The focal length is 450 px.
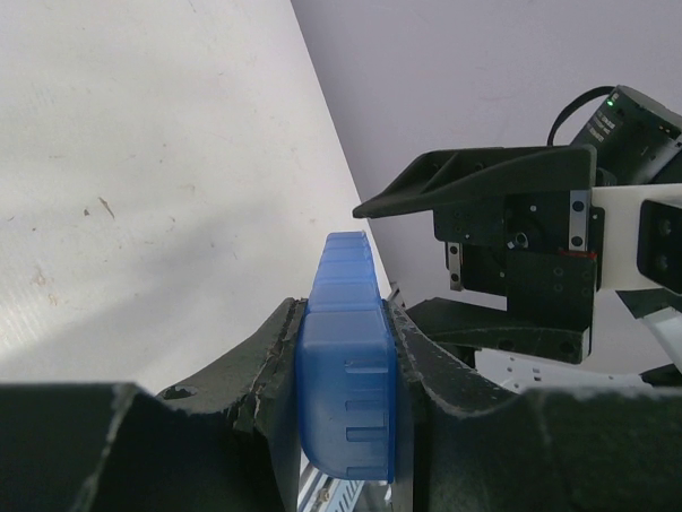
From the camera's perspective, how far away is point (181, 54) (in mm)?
402

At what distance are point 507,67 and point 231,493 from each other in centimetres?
72.5

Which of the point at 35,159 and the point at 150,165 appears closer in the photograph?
the point at 35,159

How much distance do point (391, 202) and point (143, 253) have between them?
18.0 cm

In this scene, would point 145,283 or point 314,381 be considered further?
point 145,283

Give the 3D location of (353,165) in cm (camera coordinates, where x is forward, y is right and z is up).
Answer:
(76.5, 2.1, 15.6)

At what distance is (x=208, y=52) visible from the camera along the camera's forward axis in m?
0.444

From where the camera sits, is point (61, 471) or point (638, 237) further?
point (638, 237)

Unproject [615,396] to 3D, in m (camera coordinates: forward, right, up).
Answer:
(0.033, 0.021, -0.011)

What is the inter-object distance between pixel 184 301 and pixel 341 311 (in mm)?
239

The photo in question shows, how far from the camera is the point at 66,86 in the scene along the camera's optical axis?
0.283m

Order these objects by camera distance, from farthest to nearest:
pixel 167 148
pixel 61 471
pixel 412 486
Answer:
1. pixel 167 148
2. pixel 412 486
3. pixel 61 471

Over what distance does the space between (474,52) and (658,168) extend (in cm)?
47.0

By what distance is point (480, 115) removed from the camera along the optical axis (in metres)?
0.687

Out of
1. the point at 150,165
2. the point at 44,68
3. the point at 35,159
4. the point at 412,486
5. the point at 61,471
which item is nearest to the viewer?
the point at 61,471

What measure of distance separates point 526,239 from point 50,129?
0.291 metres

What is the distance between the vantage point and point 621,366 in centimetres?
71.9

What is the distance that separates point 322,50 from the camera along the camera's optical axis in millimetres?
729

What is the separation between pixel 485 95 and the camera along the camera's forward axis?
677 millimetres

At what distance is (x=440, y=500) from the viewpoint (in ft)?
0.197

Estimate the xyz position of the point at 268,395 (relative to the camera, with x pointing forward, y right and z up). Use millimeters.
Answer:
(74, -12, -23)

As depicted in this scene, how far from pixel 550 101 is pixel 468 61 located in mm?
135

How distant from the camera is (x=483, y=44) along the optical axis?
65.9cm
